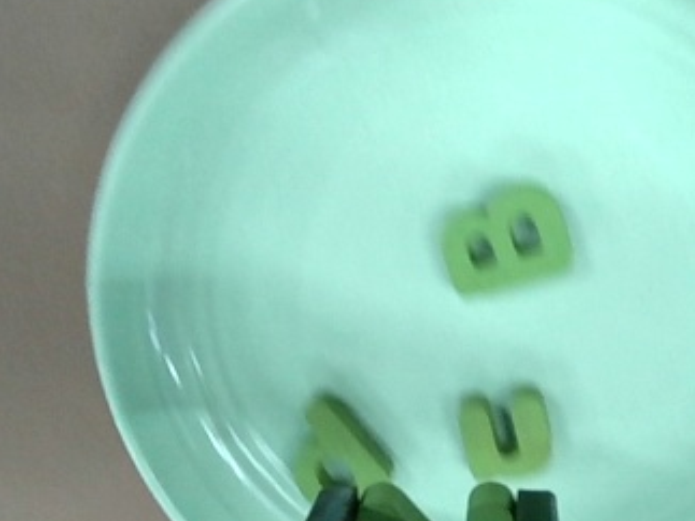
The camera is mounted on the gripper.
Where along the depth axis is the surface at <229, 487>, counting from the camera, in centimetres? about 24 centimetres
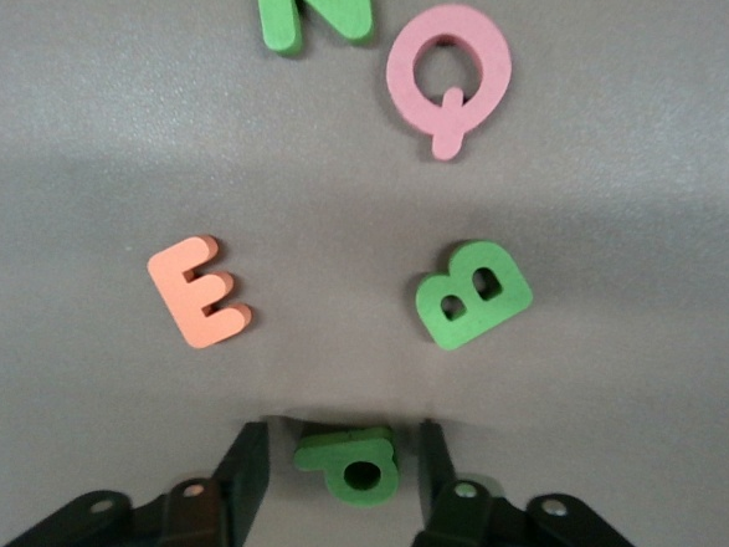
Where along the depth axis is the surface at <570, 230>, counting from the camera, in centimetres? about 14 centimetres
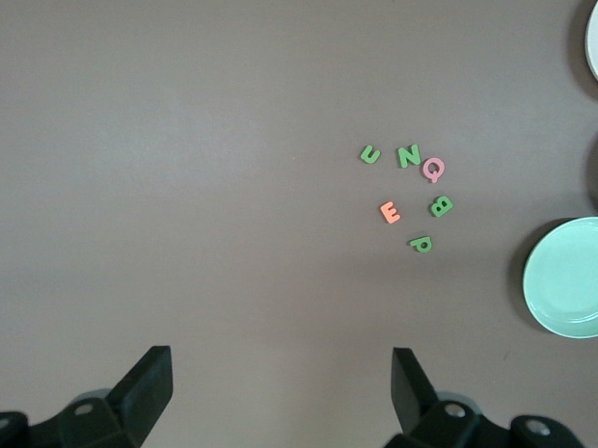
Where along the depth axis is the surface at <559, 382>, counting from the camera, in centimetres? about 63 centimetres
